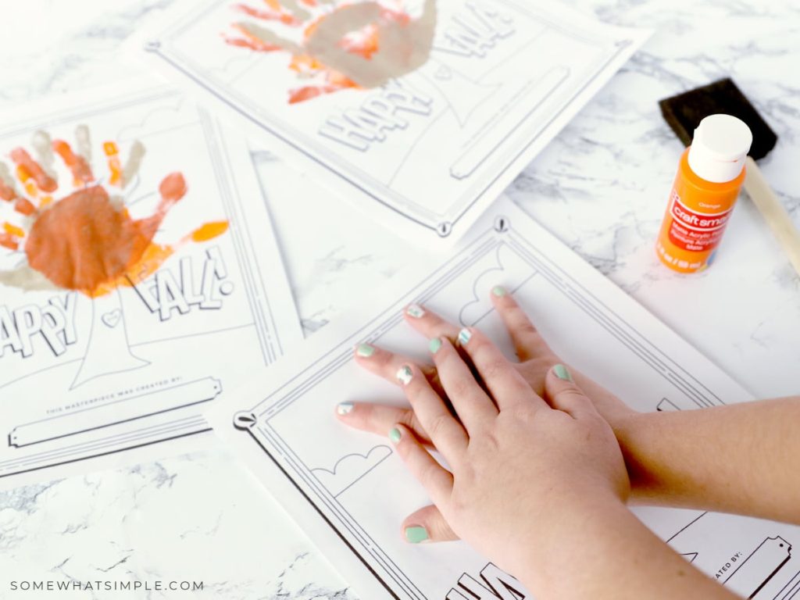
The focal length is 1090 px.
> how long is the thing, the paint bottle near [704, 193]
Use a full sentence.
Judging from the image, the paint bottle near [704, 193] is about 3.9 in long.
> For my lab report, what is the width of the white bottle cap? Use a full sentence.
The span of the white bottle cap from edge to edge is 1.3 in.
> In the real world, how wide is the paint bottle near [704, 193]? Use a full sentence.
Edge to edge, the paint bottle near [704, 193] spans 1.5 in.
